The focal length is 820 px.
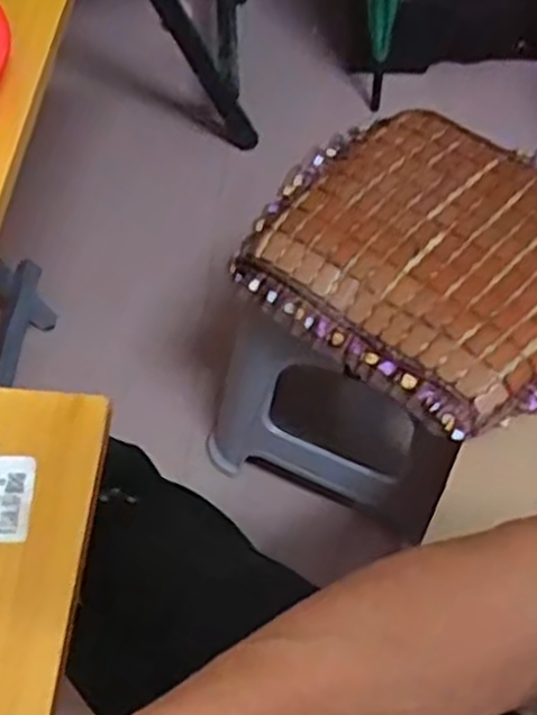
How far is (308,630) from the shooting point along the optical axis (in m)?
0.290

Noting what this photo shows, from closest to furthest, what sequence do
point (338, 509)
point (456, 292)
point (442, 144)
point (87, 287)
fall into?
point (456, 292) → point (442, 144) → point (338, 509) → point (87, 287)

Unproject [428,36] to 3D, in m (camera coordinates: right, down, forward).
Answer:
(0.242, -0.489, 1.411)

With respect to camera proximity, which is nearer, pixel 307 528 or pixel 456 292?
pixel 456 292

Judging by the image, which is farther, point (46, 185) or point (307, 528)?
point (46, 185)

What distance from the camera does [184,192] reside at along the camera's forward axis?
1.184m

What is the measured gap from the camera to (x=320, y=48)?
1.422 m

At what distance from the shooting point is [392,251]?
0.721 m

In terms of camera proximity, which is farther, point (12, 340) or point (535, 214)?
point (12, 340)

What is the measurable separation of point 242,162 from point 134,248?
25.0 cm

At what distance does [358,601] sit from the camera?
0.294 metres

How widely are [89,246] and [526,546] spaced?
0.876 m

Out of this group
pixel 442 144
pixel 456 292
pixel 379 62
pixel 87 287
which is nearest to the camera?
pixel 456 292

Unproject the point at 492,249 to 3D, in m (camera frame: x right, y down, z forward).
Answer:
(0.180, -0.083, 0.715)

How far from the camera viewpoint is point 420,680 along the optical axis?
0.287 metres

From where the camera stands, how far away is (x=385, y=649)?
286mm

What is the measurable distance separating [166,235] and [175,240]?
1.5 cm

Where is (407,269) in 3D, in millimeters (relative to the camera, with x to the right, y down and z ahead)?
(113, -69, 717)

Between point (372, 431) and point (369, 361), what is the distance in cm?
21.4

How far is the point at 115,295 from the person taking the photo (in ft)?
3.483

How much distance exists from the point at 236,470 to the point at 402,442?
0.193 metres

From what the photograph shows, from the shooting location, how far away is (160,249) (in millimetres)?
1109

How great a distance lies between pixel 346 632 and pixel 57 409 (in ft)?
0.658
